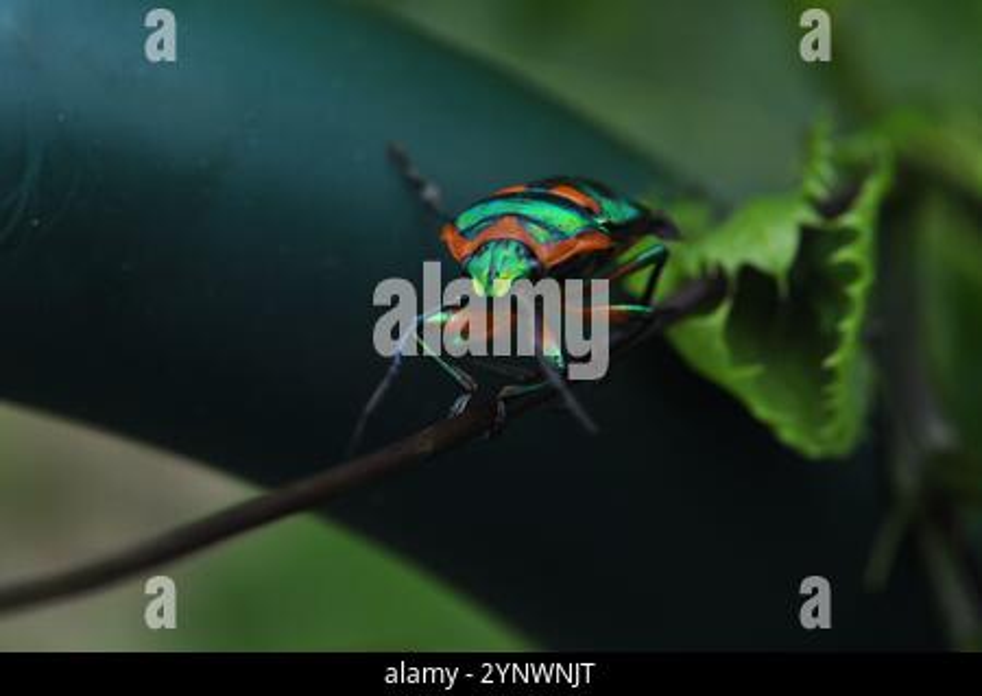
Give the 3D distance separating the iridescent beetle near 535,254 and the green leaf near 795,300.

0.8 inches.

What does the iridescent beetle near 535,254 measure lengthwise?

0.6 inches.

